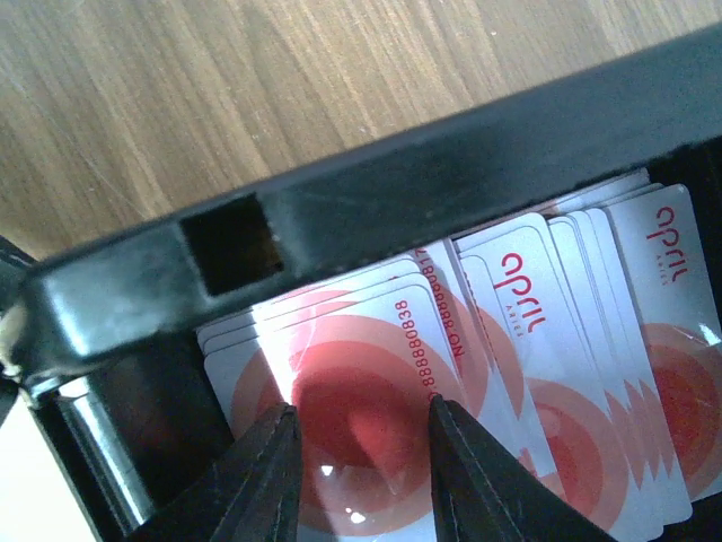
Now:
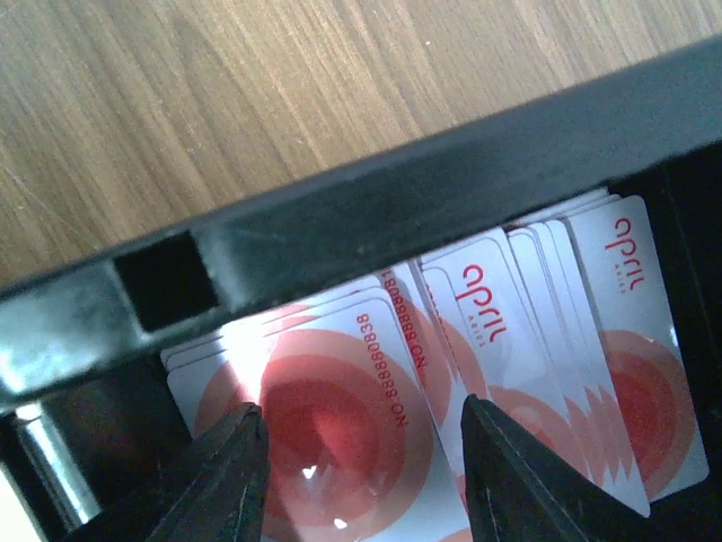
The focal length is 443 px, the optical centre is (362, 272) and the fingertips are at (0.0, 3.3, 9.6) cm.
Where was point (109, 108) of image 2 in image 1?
[179, 94]
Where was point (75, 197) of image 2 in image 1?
[142, 180]
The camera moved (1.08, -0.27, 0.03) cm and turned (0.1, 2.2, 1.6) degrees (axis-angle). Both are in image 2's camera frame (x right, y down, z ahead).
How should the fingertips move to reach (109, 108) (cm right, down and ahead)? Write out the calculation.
Match in image 1: (179, 94)
Lens distortion: small
Corrected for the turn = (179, 94) rotated by (-0.1, -2.2, -1.6) degrees = (154, 97)
Parallax in x = 154 − 109 = 45 px
Pixels from centre = 154 − 362 = -208 px
Depth = (focal length × move right − pixels from centre × move ahead) / parallax = (443 × 1.08 − (-208) × 0.03) / 45 = (478.44 − (-6.24)) / 45 = 484.68 / 45 = 10.8 cm
Right of the camera = (x − centre x) × depth / focal length = (109 − 362) × 10.8 / 443 = -6.2 cm
Down from the camera = (y − centre y) × depth / focal length = (108 − 272) × 10.8 / 443 = -4.0 cm
Offset = (right, down, depth) − fingertips = (-6.2, -4.0, 10.8) − (0.0, 3.3, 9.6) = (-6.2, -7.3, 1.2) cm
Between the fingers? no
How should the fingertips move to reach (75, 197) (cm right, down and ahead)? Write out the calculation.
Match in image 1: (142, 180)
Lens distortion: small
Corrected for the turn = (142, 180) rotated by (-0.1, -2.2, -1.6) degrees = (118, 185)
Parallax in x = 118 − 75 = 43 px
Pixels from centre = 118 − 362 = -244 px
Depth = (focal length × move right − pixels from centre × move ahead) / parallax = (443 × 1.08 − (-244) × 0.03) / 43 = (478.44 − (-7.32)) / 43 = 485.76 / 43 = 11.3 cm
Right of the camera = (x − centre x) × depth / focal length = (75 − 362) × 11.3 / 443 = -7.3 cm
Down from the camera = (y − centre y) × depth / focal length = (197 − 272) × 11.3 / 443 = -1.9 cm
Offset = (right, down, depth) − fingertips = (-7.3, -1.9, 11.3) − (0.0, 3.3, 9.6) = (-7.3, -5.2, 1.7) cm
Between the fingers? no
